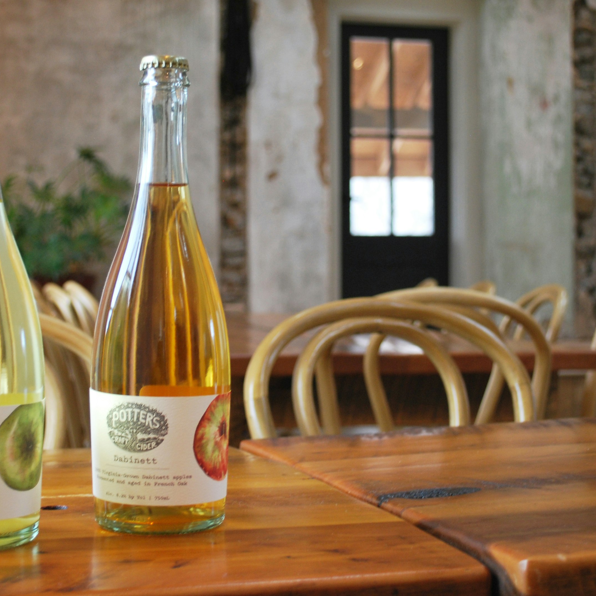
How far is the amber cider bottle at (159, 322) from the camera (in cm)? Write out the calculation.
Edge pixels: (159, 55), (159, 533)
Physical span ~ 27.0 cm
Span in pixels = 533 - 55 = 478 px
Focal length ~ 950 px
Distance = focal length * physical span / span in pixels = 950 * 27.0 / 478 = 53.7 cm
